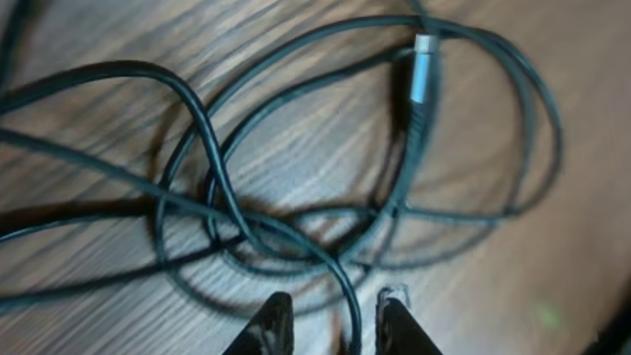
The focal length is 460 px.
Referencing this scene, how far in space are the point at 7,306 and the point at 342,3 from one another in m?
0.171

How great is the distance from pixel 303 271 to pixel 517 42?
0.527 feet

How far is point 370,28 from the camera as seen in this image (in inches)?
7.64

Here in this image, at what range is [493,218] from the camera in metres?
0.261

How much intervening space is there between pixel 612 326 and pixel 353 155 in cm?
29.0

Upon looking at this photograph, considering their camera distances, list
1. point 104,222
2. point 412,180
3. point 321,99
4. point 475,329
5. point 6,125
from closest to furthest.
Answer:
point 6,125 < point 104,222 < point 321,99 < point 412,180 < point 475,329

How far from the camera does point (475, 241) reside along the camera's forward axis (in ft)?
0.853

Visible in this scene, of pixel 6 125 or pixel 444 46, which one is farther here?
pixel 444 46

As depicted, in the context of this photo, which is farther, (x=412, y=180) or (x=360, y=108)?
(x=412, y=180)

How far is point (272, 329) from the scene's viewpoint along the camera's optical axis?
0.257 ft

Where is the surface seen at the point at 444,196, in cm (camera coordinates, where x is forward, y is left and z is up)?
(24.0, -6.9, -1.0)

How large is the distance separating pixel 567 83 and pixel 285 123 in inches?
6.86

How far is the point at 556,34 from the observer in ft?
0.785

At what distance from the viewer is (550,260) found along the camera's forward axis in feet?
0.970

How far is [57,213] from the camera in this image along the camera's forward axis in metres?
0.167

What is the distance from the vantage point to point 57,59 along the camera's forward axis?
153 mm

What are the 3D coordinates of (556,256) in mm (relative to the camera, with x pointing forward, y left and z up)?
(298, -162, -53)

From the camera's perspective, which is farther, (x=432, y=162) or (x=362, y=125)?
(x=432, y=162)

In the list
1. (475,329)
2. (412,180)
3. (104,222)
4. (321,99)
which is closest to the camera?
(104,222)

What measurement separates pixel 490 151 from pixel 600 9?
108 mm

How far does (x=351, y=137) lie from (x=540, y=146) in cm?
12.9

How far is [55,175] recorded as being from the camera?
0.535 ft

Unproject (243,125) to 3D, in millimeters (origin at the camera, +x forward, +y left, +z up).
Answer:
(184, 29, 21)
